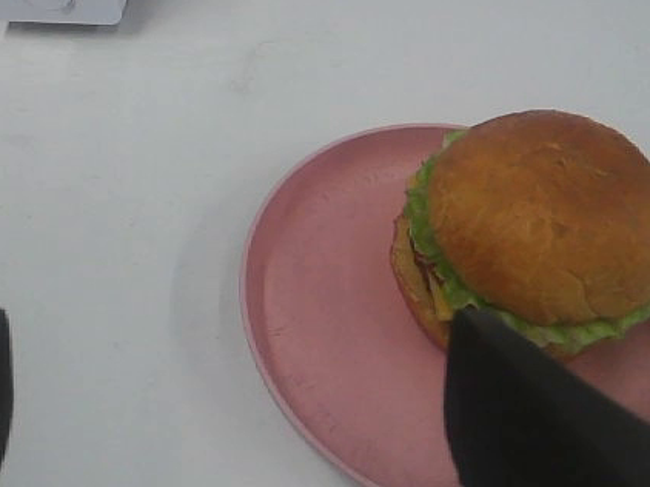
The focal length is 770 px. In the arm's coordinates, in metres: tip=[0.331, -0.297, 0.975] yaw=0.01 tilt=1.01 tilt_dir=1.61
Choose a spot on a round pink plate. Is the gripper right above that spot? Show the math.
Round pink plate: pixel (333, 330)
Spot straight below the gripper: below the image
Gap right in the image ~ 0.048 m
Gap up in the image ~ 0.116 m
Image right, in the arm's axes = (cos(yaw), sin(yaw)) = (cos(0.01), sin(0.01)) = (1.000, 0.010)
Image up, in the arm's axes = (-sin(yaw), cos(yaw)) = (-0.010, 1.000)
Move = gap right * image right + gap up * image up = 0.048 * (1.000, 0.010) + 0.116 * (-0.010, 1.000) = (0.047, 0.116) m
Goal = tip + move = (0.331, -0.297) + (0.047, 0.116) = (0.378, -0.181) m
Distance to move = sqrt(0.047**2 + 0.116**2) = 0.125 m
Lined up (within 0.02 m)? 0.125 >= 0.02, so no
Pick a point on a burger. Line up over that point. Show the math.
Burger: pixel (542, 224)
Spot straight below the gripper: below the image
Gap right in the image ~ 0.125 m
Gap up in the image ~ 0.121 m
Image right, in the arm's axes = (cos(yaw), sin(yaw)) = (cos(0.01), sin(0.01)) = (1.000, 0.010)
Image up, in the arm's axes = (-sin(yaw), cos(yaw)) = (-0.010, 1.000)
Move = gap right * image right + gap up * image up = 0.125 * (1.000, 0.010) + 0.121 * (-0.010, 1.000) = (0.124, 0.122) m
Goal = tip + move = (0.331, -0.297) + (0.124, 0.122) = (0.455, -0.175) m
Distance to move = sqrt(0.124**2 + 0.122**2) = 0.174 m
Lined up already (within 0.02 m)? 0.174 >= 0.02, so no
